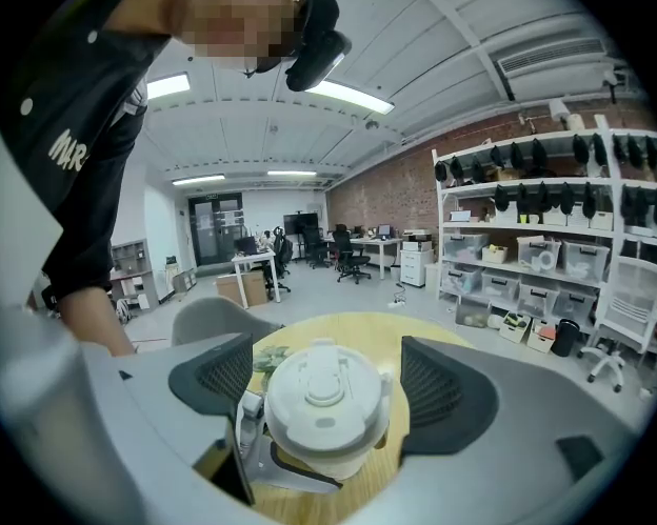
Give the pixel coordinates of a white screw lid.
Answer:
[327, 397]

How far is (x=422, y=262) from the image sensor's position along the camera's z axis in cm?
231.9

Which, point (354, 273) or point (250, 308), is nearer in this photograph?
point (250, 308)

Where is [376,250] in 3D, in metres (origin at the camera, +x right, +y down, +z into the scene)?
(1.184, -0.284, 3.853)

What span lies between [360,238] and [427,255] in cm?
199.5

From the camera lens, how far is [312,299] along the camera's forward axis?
8.166ft

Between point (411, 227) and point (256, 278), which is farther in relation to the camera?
point (411, 227)

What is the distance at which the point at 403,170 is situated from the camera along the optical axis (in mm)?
2731

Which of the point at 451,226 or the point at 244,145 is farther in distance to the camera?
the point at 244,145

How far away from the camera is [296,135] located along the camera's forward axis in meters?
2.49

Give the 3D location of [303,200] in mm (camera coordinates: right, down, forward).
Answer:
(-889, -2245, 5491)

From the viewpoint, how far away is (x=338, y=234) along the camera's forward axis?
10.404 ft

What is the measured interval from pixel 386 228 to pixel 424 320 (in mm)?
2007

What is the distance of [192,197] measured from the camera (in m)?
4.05

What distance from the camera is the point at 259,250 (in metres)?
2.68

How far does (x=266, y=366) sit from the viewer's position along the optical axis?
255 millimetres

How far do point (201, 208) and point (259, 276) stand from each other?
4324 millimetres

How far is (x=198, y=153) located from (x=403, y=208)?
4.33 m
